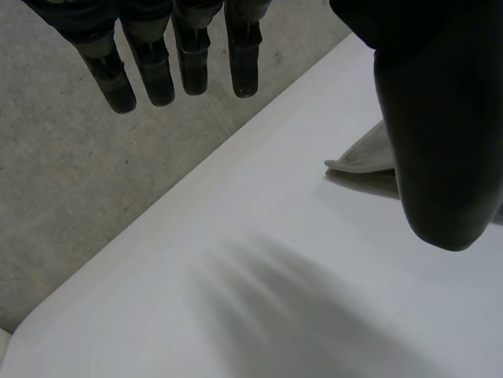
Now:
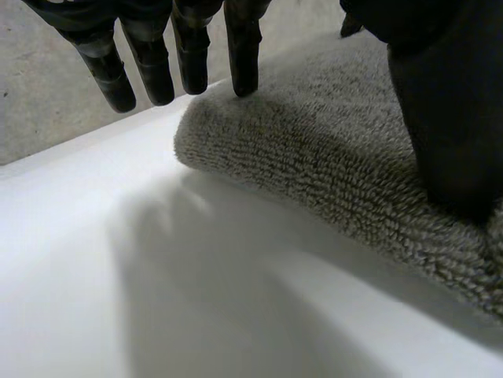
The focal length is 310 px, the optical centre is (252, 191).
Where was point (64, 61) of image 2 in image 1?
[159, 121]
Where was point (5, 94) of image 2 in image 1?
[127, 161]
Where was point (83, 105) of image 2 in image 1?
[180, 152]
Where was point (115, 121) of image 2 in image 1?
[206, 157]
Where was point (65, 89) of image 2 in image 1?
[165, 143]
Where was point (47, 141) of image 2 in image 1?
[162, 188]
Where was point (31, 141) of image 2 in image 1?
[151, 192]
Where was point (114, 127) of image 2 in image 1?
[212, 162]
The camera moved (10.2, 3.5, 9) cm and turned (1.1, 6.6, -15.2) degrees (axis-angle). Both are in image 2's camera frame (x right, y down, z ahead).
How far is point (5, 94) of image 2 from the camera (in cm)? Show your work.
In image 1: (127, 161)
Lens distortion: small
Corrected for the turn = (127, 161) rotated by (-1.1, -6.6, 15.2) degrees = (97, 127)
Shift in x = 97 - 5 = 92 px
Pixels from centre = 97 - 252 = -155 px
Depth = (focal length * move right - pixels from centre * move ahead) / shift = (310 * 10.2 - (-155) * 9) / 92 = (3162 - (-1395)) / 92 = 4557 / 92 = 49.5 cm
